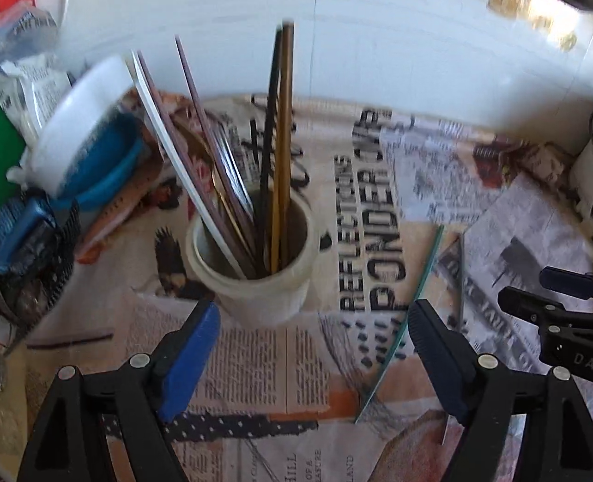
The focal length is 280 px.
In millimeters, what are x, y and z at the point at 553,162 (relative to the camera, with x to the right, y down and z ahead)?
(436, -129, 319)

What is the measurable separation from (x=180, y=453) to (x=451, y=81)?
533mm

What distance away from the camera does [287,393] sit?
0.214 metres

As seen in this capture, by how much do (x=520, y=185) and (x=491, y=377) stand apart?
0.451 m

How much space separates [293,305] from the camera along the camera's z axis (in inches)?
8.91

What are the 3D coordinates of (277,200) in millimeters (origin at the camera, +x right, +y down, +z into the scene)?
(-14, -30, 206)

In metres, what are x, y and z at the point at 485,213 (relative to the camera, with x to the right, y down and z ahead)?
(0.254, -0.035, 0.320)

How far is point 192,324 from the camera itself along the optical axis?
95mm

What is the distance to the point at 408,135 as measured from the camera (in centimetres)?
38.4

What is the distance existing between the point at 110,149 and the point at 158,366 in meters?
0.327

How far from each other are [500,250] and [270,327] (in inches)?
11.29

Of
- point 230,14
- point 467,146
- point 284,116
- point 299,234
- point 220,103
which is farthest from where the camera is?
point 467,146

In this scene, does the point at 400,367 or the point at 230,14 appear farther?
the point at 230,14

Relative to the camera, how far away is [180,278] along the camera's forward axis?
0.883 feet

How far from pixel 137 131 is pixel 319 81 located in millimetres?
246

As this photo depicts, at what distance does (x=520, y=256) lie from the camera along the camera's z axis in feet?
0.924

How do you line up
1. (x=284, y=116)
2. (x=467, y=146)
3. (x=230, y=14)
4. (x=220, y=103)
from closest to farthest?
(x=284, y=116) → (x=230, y=14) → (x=220, y=103) → (x=467, y=146)

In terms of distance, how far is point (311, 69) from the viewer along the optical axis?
322 millimetres

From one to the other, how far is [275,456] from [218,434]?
0.164 ft

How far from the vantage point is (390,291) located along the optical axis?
0.265 m

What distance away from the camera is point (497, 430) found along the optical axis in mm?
43

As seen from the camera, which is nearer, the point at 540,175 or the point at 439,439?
the point at 439,439

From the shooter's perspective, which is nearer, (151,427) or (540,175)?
(151,427)
